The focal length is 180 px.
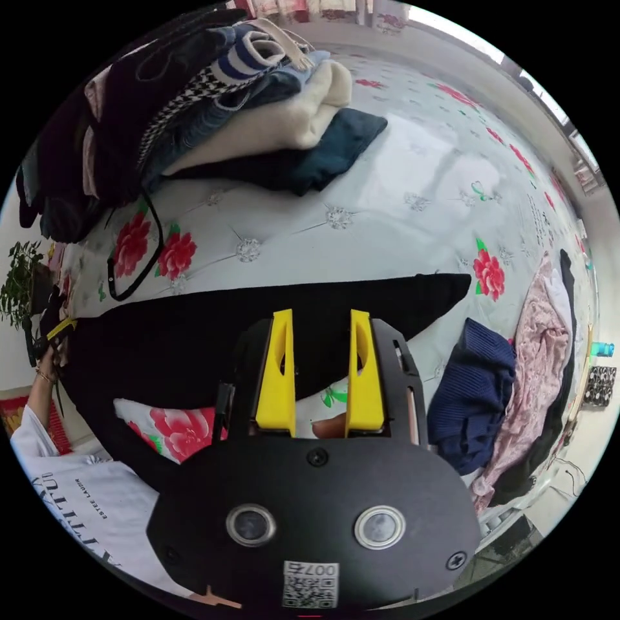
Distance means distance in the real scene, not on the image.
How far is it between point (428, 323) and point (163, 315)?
0.290 metres

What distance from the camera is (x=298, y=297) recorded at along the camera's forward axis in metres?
0.173

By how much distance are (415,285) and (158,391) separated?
316mm

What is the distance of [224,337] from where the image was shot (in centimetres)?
16.6

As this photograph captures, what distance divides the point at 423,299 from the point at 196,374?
246 mm

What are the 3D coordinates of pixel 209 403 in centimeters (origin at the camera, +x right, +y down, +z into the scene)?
(-10.8, 10.0, 16.2)

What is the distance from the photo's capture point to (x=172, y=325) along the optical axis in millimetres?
172

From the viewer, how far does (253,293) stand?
6.82 inches

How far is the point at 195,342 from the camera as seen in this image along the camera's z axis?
0.168 metres

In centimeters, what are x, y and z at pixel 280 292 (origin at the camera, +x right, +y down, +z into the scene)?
(-2.9, -1.7, 17.2)

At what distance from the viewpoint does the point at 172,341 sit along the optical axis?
17.0 centimetres

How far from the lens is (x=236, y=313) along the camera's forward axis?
0.169m

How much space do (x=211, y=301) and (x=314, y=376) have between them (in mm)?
129

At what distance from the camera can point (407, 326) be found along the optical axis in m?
0.157

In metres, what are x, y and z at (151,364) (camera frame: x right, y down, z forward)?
(-0.197, 0.066, 0.167)

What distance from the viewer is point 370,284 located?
16.8 centimetres

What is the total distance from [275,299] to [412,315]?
133 mm

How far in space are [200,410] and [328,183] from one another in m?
0.304
